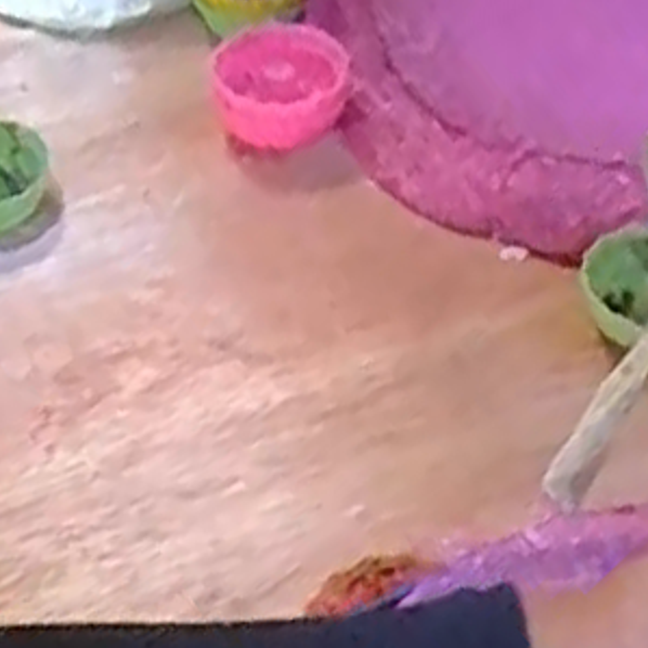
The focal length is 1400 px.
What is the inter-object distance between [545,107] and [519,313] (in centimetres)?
10.4

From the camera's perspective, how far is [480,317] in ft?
1.900

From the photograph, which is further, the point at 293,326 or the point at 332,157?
the point at 332,157

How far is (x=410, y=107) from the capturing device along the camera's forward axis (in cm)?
64.8

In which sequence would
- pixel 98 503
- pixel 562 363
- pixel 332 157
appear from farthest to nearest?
pixel 332 157
pixel 562 363
pixel 98 503

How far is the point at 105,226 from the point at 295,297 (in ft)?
0.306

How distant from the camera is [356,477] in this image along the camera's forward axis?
20.43 inches

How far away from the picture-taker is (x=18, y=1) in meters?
0.724

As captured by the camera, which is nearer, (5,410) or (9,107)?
(5,410)

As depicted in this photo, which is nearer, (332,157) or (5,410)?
(5,410)

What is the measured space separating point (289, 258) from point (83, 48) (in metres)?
0.187

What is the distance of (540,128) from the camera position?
2.037 feet

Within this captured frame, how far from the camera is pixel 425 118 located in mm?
638

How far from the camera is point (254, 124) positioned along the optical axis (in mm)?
640

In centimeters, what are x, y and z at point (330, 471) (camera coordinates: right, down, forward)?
(0.2, 5.5, 52.0)

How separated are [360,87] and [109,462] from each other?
0.227 metres

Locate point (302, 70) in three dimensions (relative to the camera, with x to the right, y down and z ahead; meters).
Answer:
(-0.010, -0.115, 0.641)

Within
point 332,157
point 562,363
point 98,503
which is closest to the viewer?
point 98,503

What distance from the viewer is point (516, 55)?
64.7cm

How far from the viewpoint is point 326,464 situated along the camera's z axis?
52.2cm

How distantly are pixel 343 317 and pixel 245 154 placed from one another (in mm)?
107

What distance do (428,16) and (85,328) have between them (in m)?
0.235

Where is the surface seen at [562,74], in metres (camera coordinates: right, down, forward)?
(0.107, -0.112, 0.639)
